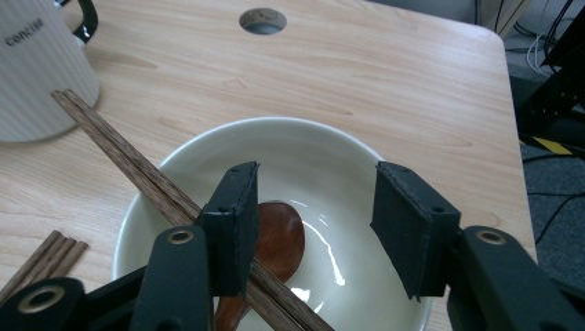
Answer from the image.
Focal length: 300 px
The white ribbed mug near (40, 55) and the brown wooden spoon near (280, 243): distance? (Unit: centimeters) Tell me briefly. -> I'd say 18.0 centimeters.
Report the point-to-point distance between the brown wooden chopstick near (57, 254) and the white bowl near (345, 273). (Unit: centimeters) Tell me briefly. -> roughly 16.4 centimeters
